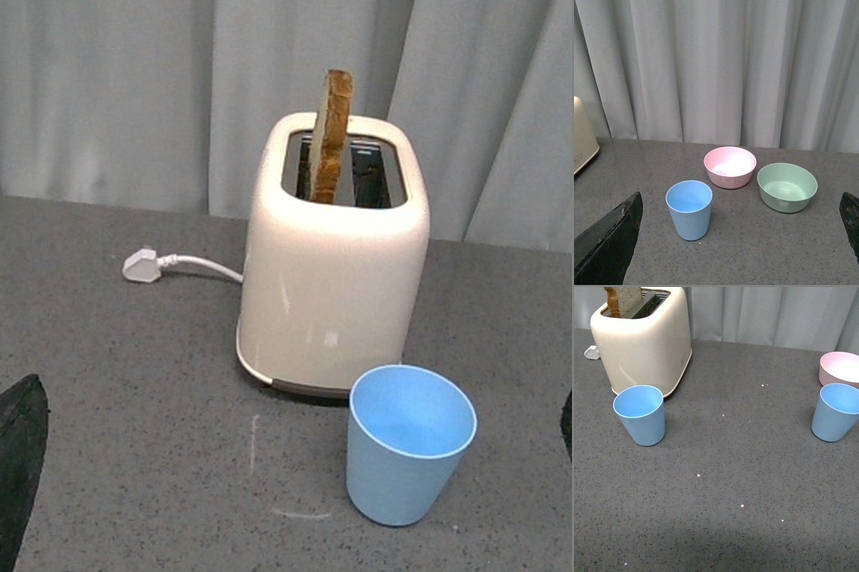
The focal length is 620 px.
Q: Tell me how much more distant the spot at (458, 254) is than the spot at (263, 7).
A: 12.3 cm behind.
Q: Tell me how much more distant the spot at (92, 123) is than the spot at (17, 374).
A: 21.1 cm behind.
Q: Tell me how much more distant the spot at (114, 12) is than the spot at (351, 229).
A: 20.9 cm behind.
